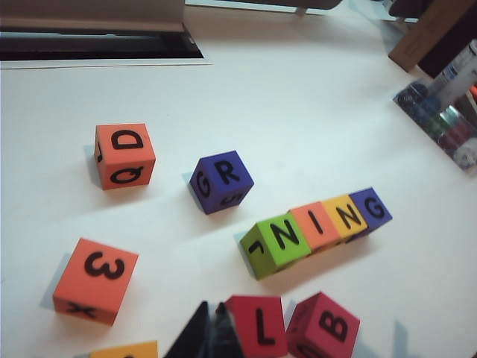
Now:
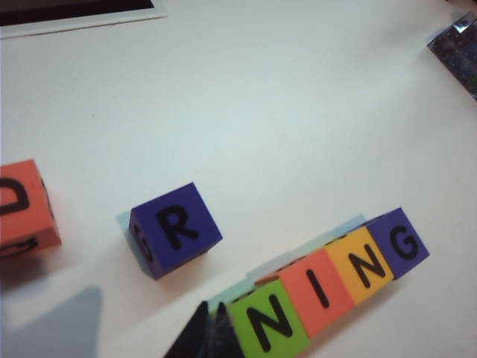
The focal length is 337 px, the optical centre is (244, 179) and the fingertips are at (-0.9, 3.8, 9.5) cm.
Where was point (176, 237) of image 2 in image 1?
[226, 177]
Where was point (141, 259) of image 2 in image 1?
[197, 200]
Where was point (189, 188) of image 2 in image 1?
[233, 153]
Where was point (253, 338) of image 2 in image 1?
[274, 241]
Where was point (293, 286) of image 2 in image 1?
[299, 218]
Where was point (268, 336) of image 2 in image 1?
[284, 241]
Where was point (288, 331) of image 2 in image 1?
[296, 241]
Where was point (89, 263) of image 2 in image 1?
[165, 198]
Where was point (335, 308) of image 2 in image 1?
[327, 235]
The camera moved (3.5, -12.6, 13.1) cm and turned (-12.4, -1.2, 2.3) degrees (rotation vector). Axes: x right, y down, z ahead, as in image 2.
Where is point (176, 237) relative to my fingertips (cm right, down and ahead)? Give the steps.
Match in image 1: (226, 177)
Lens distortion: small
Corrected for the turn = (226, 177) rotated by (12.4, 1.2, -2.3) degrees = (231, 103)
Disparity in y = 103 - 237 = -134 px
Pixels from centre = 103 - 179 = -76 px
Depth = (focal length * move down - pixels from centre * move ahead) / disparity = (337 * (-12.6) - (-76) * 13.1) / (-134) = (-4246.2 - (-995.6)) / (-134) = -3250.6 / (-134) = 24.3 cm
Right of the camera = (x - centre x) * depth / focal length = (176 - 244) * 24.3 / 337 = -4.9 cm
Down from the camera = (y - centre y) * depth / focal length = (237 - 179) * 24.3 / 337 = 4.2 cm
Offset = (right, down, depth) - fingertips = (-4.9, 4.2, 24.3) - (-0.9, 3.8, 9.5) = (-4.0, 0.4, 14.8) cm
Would the fingertips close on that exact spot? no
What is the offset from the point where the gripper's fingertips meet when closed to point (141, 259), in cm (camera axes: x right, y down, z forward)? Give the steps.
Match in image 1: (197, 200)
Lens distortion: small
Corrected for the turn = (197, 200) rotated by (12.4, 1.2, -2.3) degrees = (203, 128)
Disparity in y = 128 - 259 = -131 px
Pixels from centre = 128 - 179 = -51 px
Depth = (focal length * move down - pixels from centre * move ahead) / disparity = (337 * (-12.6) - (-51) * 13.1) / (-131) = (-4246.2 - (-668.1)) / (-131) = -3578.1 / (-131) = 27.3 cm
Right of the camera = (x - centre x) * depth / focal length = (141 - 244) * 27.3 / 337 = -8.3 cm
Down from the camera = (y - centre y) * depth / focal length = (259 - 179) * 27.3 / 337 = 6.5 cm
Offset = (right, down, depth) - fingertips = (-8.3, 6.5, 27.3) - (-0.9, 3.8, 9.5) = (-7.4, 2.7, 17.8) cm
Would the fingertips close on that exact spot? no
